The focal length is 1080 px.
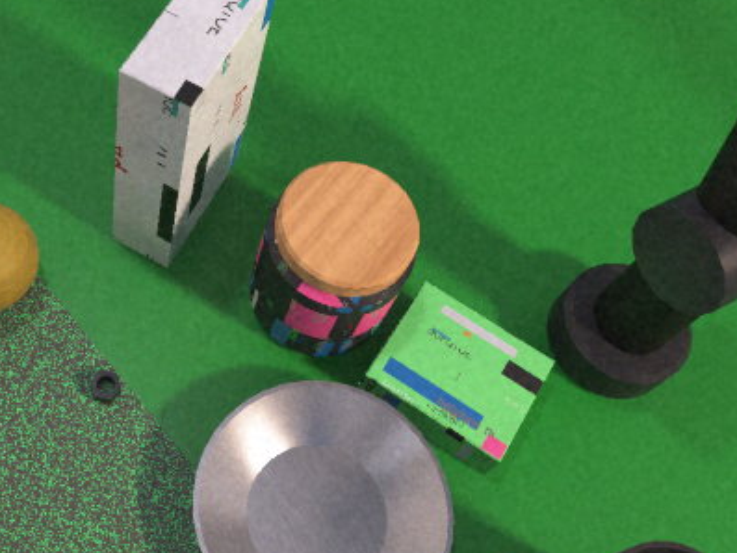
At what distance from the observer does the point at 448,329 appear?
0.642 meters

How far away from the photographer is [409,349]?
2.070ft

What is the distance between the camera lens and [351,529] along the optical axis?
0.600 metres

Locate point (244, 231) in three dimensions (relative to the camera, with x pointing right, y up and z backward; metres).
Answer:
(-0.078, 0.028, -0.671)

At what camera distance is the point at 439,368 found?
63.0 cm

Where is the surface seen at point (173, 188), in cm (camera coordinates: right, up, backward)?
(-10.3, 4.7, -56.4)

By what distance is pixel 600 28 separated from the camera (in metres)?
0.807

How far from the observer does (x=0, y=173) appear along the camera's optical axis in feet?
2.128

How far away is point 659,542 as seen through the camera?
53.5 centimetres

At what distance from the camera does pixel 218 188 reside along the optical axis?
677 mm
